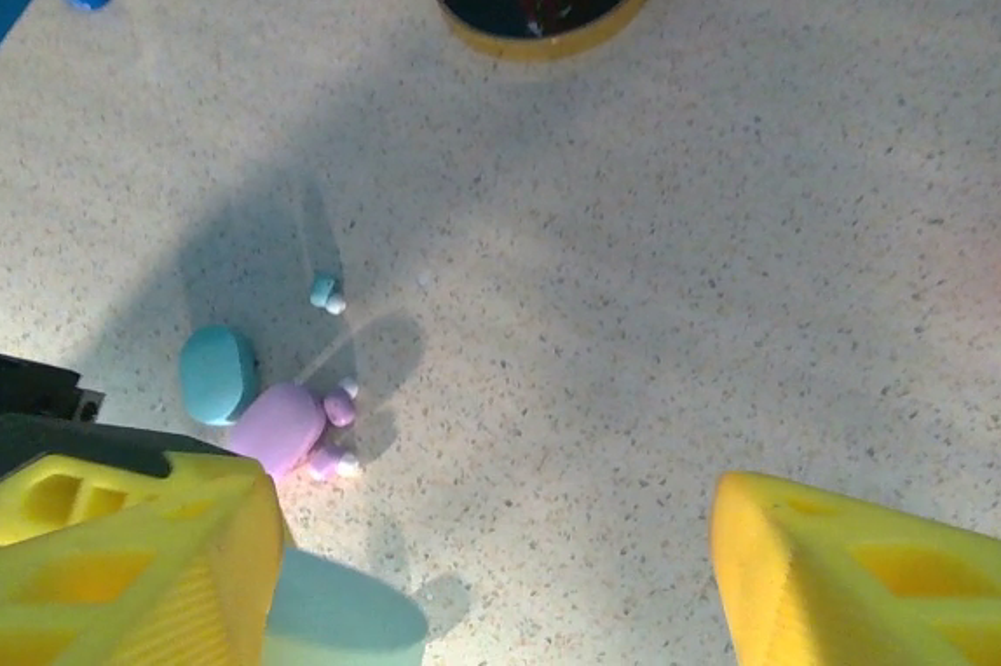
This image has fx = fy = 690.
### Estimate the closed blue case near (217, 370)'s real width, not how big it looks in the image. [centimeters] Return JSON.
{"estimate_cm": 4}

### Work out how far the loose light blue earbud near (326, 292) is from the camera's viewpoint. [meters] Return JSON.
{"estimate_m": 0.41}

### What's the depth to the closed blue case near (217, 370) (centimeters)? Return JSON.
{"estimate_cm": 40}

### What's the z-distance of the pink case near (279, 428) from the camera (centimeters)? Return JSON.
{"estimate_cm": 38}

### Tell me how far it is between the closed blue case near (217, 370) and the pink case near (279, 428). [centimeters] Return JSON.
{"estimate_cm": 6}

